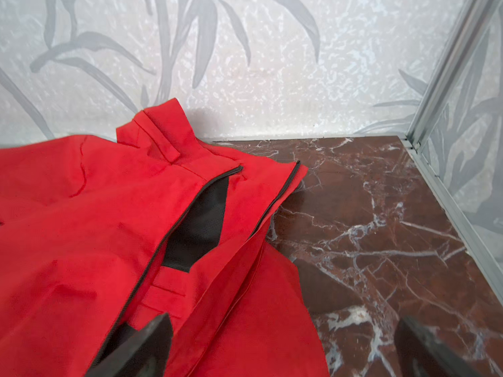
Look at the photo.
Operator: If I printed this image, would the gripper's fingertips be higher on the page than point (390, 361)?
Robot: Yes.
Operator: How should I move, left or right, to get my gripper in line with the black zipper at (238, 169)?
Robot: Left, I think.
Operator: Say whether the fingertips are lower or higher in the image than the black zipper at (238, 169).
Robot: In the image, the fingertips appear lower than the black zipper at (238, 169).
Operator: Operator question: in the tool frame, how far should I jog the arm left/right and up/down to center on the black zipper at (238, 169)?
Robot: It's 64 millimetres left and 42 millimetres down in the gripper's frame.
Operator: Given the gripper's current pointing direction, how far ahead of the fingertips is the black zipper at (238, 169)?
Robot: 285 millimetres more.
